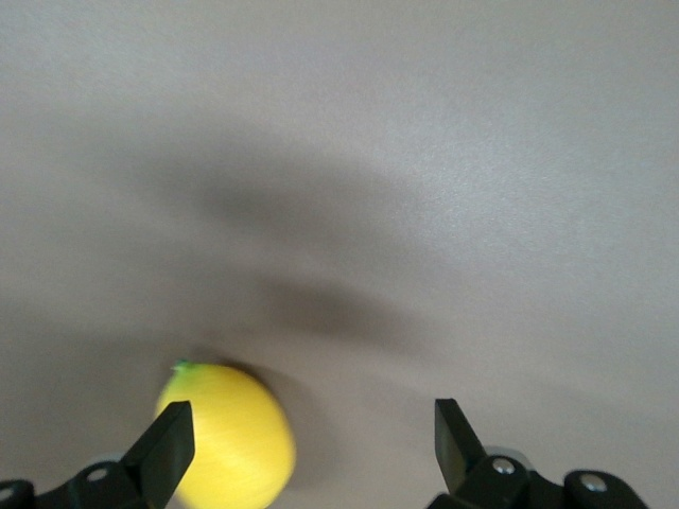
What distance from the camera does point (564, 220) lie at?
0.21 m

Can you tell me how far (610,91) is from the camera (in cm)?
19.9

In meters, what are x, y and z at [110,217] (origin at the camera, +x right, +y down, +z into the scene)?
(-0.130, -0.021, 0.229)

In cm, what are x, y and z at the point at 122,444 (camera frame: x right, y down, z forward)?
(-13.7, 11.8, 25.3)

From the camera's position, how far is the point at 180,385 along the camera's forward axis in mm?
203

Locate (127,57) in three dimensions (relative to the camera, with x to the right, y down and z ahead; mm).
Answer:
(-112, -104, 213)

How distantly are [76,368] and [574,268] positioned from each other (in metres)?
0.29

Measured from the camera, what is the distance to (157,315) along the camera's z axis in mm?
237

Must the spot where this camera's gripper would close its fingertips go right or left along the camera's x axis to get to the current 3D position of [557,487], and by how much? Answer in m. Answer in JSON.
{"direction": "right", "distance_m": 0.065}

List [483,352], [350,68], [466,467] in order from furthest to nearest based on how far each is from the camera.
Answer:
[483,352] → [350,68] → [466,467]

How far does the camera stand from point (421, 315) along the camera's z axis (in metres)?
0.23

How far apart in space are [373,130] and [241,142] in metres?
0.07

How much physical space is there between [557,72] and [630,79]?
3.5cm

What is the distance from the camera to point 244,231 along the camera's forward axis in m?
0.22

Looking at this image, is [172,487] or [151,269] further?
[151,269]

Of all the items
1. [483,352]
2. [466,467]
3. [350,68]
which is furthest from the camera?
[483,352]

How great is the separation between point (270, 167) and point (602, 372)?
0.21 meters

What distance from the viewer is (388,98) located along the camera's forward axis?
0.21 meters

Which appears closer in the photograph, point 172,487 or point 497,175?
point 172,487

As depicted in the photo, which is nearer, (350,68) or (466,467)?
(466,467)

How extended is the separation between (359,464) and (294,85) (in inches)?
8.56

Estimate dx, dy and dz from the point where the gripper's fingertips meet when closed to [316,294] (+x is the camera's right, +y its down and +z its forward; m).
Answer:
(-0.003, -0.039, 0.064)

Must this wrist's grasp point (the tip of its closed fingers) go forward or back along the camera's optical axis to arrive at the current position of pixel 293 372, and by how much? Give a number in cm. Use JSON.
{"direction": "forward", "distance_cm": 7.3}

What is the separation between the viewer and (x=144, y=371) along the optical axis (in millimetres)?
243

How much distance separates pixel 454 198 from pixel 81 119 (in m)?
0.20

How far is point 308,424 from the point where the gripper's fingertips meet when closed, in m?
0.09

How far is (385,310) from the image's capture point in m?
0.23
